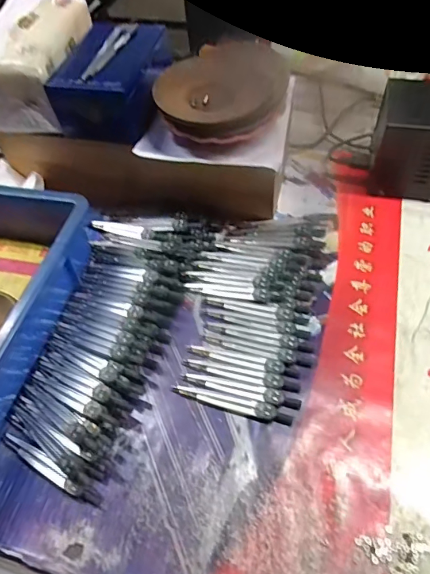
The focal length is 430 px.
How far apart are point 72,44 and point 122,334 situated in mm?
326

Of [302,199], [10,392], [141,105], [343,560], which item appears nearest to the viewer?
[343,560]

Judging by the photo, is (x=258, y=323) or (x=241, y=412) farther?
(x=258, y=323)

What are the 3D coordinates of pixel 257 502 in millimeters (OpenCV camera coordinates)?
(34, 173, 347)

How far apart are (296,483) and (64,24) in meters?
0.523

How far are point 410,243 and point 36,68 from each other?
434mm

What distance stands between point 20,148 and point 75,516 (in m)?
0.409

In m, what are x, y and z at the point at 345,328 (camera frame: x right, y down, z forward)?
(0.131, 0.041, 0.434)

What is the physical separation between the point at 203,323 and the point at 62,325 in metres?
0.147

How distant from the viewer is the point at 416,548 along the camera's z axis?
321mm

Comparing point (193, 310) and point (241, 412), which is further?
point (193, 310)

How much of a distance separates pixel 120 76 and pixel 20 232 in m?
0.294

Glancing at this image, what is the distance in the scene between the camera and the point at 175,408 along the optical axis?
15.75 inches

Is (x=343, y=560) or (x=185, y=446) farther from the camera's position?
(x=185, y=446)

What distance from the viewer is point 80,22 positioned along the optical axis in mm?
494

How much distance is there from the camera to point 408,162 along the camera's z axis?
19.02 inches

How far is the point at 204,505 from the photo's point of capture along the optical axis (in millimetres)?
348

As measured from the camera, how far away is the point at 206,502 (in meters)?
0.349

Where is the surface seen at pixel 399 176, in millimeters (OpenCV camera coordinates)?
(213, -128, 501)

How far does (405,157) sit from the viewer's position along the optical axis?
0.480 m

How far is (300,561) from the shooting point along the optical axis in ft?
1.057

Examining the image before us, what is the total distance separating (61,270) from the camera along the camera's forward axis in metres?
0.424

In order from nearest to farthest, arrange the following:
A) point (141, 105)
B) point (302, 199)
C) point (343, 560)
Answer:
1. point (343, 560)
2. point (141, 105)
3. point (302, 199)
